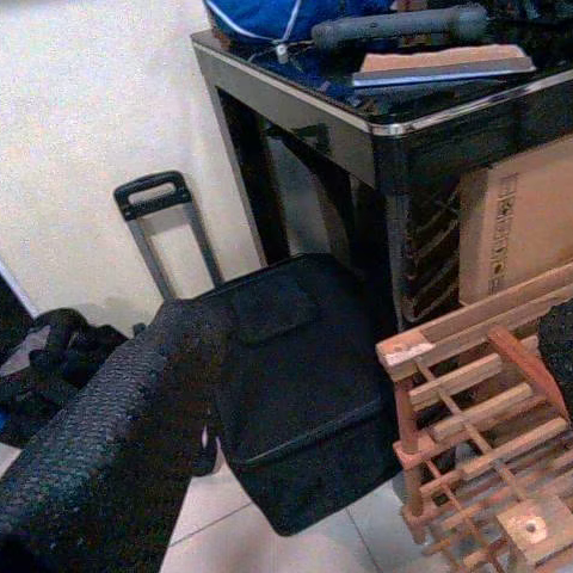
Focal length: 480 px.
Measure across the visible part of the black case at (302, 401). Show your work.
True size ~ 45.2 cm
Opposite edges: (266, 269), (332, 512)
Size in the image = sqrt((332 - 266)**2 + (512 - 269)**2) = 252 px
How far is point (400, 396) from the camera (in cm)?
51.2
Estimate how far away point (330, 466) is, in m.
0.719
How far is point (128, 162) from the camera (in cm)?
93.5
